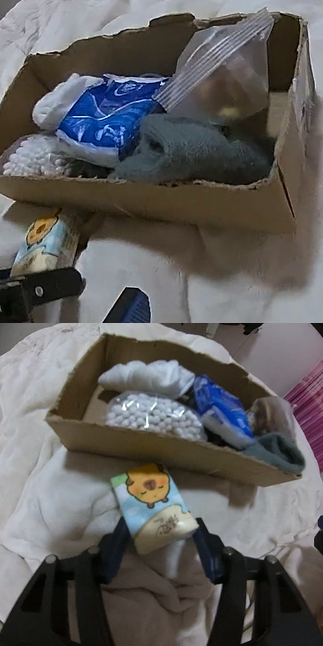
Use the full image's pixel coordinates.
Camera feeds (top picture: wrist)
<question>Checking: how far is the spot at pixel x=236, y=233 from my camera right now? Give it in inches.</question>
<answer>about 8.4 inches</answer>
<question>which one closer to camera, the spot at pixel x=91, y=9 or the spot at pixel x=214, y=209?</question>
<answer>the spot at pixel x=214, y=209</answer>
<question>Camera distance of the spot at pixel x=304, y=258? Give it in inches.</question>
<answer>about 7.9 inches</answer>
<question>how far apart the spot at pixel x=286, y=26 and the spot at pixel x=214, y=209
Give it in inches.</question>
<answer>about 4.6 inches</answer>
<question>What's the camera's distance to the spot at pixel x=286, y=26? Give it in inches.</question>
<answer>about 8.0 inches</answer>
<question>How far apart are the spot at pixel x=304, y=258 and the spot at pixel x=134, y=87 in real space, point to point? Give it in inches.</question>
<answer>about 5.8 inches</answer>
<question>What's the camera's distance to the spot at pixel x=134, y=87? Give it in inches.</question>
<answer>about 9.1 inches</answer>
